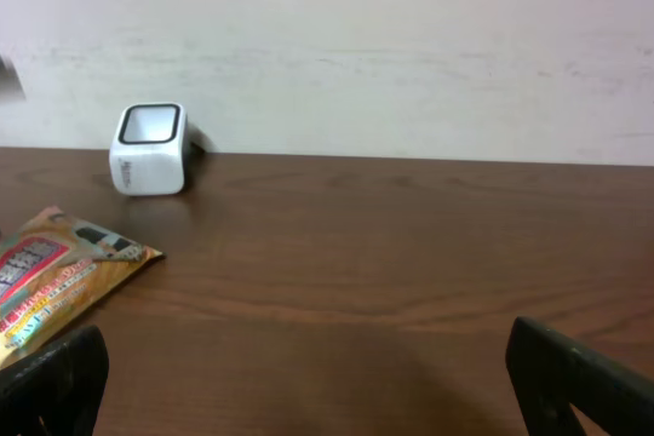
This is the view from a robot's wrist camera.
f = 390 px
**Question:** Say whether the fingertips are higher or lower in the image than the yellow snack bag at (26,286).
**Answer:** The fingertips are lower in the image.

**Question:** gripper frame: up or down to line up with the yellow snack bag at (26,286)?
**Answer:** It's down in the gripper's frame.

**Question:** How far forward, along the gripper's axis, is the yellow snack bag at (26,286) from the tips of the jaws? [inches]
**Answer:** Roughly 7.2 in ahead of the tips.

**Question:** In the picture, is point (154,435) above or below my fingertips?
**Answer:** Point (154,435) appears below the fingertips in the picture.

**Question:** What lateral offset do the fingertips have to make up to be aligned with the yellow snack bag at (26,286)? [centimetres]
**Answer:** Roughly 21.7 cm to the left.

